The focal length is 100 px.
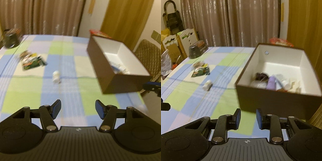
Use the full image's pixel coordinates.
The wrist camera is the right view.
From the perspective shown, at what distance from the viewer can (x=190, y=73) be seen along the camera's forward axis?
0.536 meters

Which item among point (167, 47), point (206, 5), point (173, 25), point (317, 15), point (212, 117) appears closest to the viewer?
point (212, 117)

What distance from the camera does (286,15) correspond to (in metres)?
0.587

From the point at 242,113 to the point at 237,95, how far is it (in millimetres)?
77

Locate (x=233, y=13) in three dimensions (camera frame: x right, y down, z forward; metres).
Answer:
(-0.144, -1.047, 1.306)

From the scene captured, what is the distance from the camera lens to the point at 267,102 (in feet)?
0.820

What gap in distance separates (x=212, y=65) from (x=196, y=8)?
62.33 inches

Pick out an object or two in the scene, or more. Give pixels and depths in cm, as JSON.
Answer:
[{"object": "open brown box", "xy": [274, 102], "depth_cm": 24.1}, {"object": "dark bowl-shaped container", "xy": [198, 49], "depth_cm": 68.2}, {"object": "small white bottle", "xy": [207, 85], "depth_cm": 40.5}, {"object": "purple tube", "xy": [271, 83], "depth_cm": 35.9}, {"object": "red packet", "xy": [281, 42], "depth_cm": 54.8}, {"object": "green printed packet", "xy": [201, 71], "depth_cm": 50.3}]

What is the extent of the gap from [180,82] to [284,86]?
20.18 inches

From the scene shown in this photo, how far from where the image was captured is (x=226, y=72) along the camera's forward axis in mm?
501

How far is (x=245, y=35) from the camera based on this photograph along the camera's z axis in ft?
4.951

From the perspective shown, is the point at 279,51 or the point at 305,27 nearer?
the point at 279,51

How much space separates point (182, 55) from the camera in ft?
3.826

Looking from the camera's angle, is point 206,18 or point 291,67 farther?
point 206,18

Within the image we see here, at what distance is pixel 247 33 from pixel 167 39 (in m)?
1.310

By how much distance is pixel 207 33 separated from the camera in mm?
1610

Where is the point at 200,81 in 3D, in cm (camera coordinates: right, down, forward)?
(-20.2, 0.3, 46.7)

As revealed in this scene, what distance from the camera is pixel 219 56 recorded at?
0.655 m
